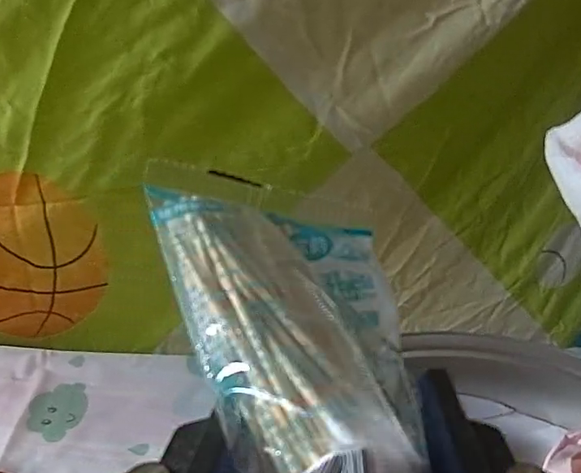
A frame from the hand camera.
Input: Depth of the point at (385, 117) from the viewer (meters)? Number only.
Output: 0.338
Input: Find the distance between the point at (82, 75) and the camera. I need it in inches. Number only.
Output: 11.4
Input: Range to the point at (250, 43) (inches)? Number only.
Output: 11.9
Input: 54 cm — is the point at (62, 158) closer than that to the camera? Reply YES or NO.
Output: YES
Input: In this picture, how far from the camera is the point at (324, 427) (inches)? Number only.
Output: 3.2
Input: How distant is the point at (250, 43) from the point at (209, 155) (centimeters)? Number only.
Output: 7.9
